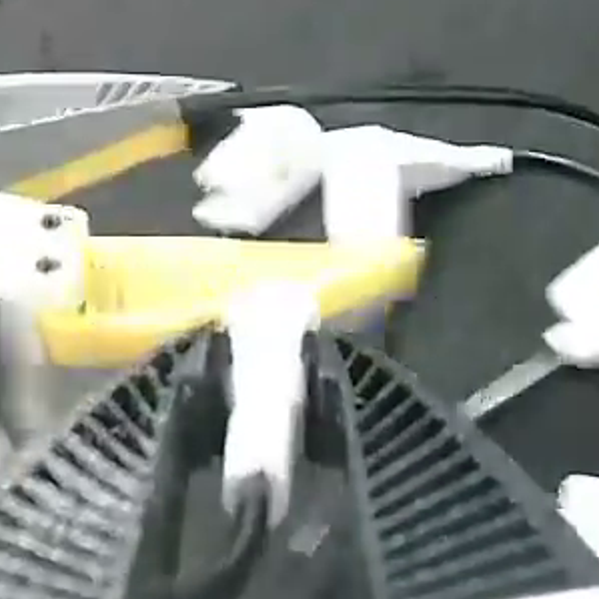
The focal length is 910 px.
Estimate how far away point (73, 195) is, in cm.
41.6
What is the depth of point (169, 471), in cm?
9.9
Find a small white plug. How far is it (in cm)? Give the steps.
Location: (269, 323)
Edge pixels: (248, 483), (275, 283)
Size in the image = sqrt((275 - 248)**2 + (483 - 283)**2) = 202 px
True size ~ 2.7 cm
Depth = focal length * true size / size in the image = 910 * 2.7 / 202 = 12.2 cm
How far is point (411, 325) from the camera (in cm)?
28.7
